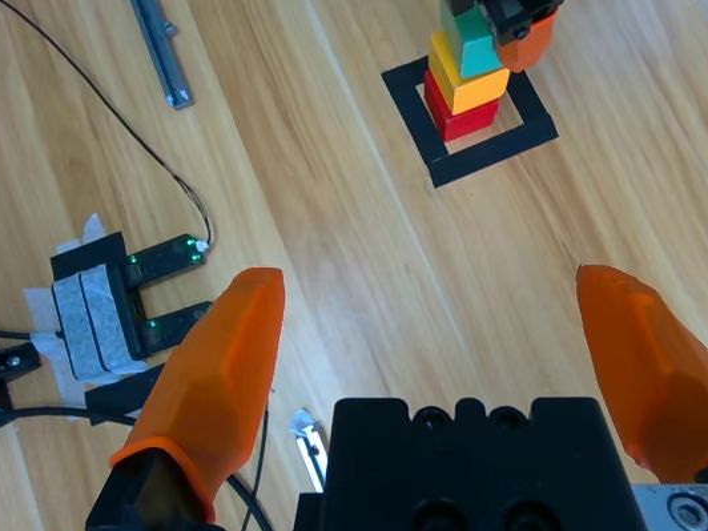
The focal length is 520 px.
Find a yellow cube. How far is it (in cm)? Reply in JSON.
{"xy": [466, 95], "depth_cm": 33.4}
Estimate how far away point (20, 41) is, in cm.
41.5
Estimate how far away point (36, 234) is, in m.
0.39
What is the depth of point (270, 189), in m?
0.39
